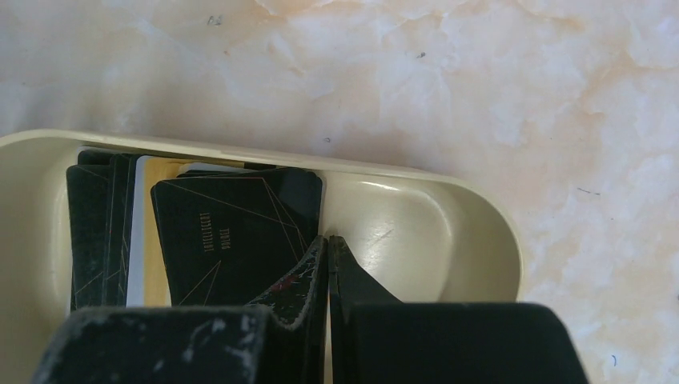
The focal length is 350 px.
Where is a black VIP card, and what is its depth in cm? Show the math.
Pixel: (236, 220)
Edge pixels: (161, 246), (317, 231)
Size in the image = √((317 - 161)² + (246 - 231)²) = 157 px
Real size ≈ 5.8 cm
Distance from the camera = focal length × real size / size in the image = 350 × 5.8 / 157 = 12.9 cm
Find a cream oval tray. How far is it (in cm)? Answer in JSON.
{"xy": [430, 236], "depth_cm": 16.1}
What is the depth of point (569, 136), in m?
0.160
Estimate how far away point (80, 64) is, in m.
0.136
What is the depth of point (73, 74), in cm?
13.6
